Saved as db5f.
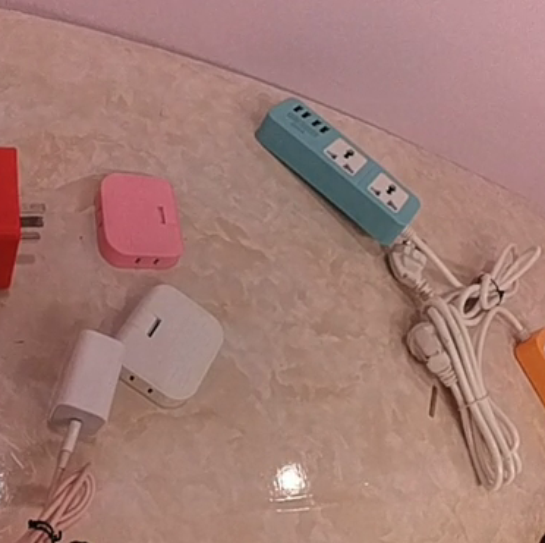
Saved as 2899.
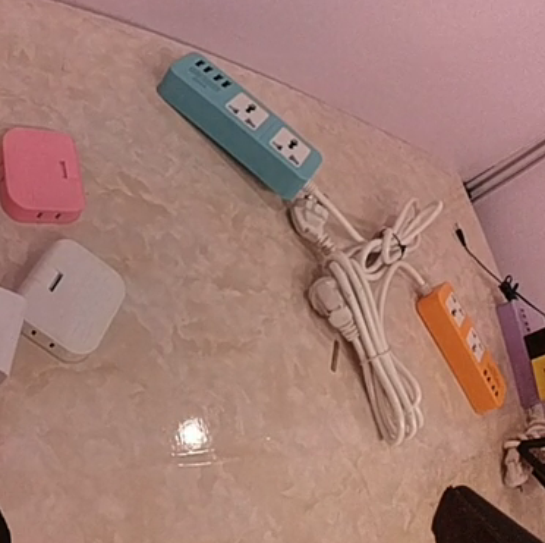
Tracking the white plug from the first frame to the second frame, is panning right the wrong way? yes
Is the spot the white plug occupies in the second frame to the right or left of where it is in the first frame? left
